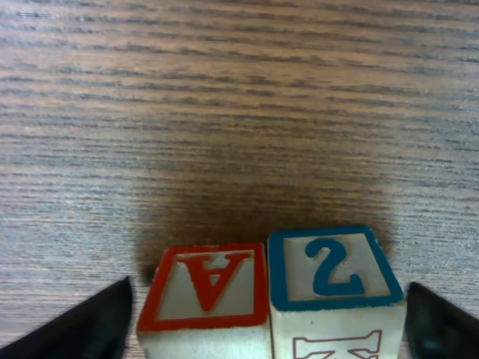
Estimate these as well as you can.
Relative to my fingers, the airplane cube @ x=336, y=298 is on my right.
